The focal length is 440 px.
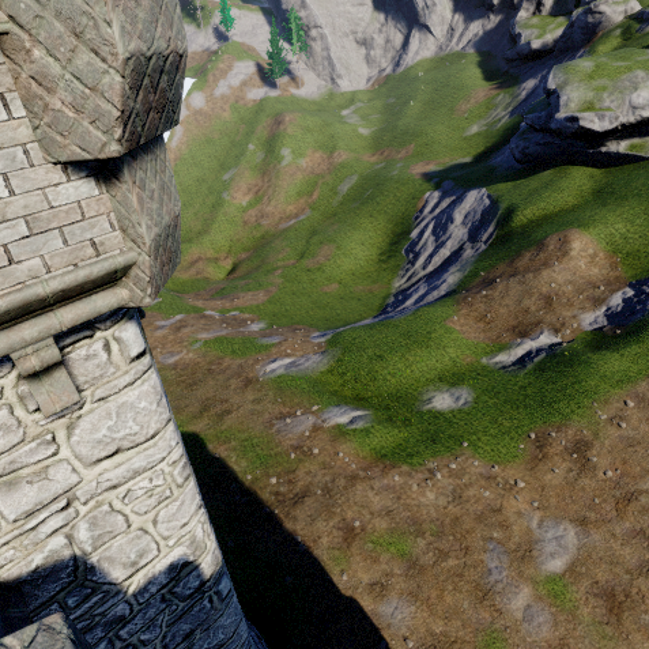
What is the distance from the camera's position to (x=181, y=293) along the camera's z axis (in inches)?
1820

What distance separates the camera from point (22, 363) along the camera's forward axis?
3438 mm

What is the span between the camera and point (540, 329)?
25504 millimetres

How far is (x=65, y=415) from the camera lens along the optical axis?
4.23 metres

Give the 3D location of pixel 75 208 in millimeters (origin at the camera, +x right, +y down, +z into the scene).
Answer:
(-1886, -879, 3156)

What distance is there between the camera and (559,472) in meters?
18.0

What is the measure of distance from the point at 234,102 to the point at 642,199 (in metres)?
63.3

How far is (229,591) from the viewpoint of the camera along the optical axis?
7442 mm

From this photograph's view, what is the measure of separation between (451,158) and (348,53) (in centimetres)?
3896

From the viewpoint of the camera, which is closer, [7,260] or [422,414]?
[7,260]

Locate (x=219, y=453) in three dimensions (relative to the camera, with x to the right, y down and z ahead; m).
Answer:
(-5.13, 6.20, 21.31)

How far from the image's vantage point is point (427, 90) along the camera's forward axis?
66.9 metres

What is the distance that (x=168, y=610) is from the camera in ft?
20.9

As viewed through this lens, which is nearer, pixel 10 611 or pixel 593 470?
pixel 10 611

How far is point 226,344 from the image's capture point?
30.8 metres

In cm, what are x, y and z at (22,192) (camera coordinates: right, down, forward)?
(-211, -92, 289)

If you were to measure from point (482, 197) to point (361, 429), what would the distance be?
89.0 ft

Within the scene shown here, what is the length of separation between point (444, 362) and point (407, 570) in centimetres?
1215

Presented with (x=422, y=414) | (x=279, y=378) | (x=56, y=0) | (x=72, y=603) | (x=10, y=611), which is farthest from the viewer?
(x=279, y=378)

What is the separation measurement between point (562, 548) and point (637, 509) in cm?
307

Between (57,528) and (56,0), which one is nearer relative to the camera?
(56,0)

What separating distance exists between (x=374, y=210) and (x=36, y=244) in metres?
49.6

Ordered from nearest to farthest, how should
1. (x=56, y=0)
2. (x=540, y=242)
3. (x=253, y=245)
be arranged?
(x=56, y=0)
(x=540, y=242)
(x=253, y=245)
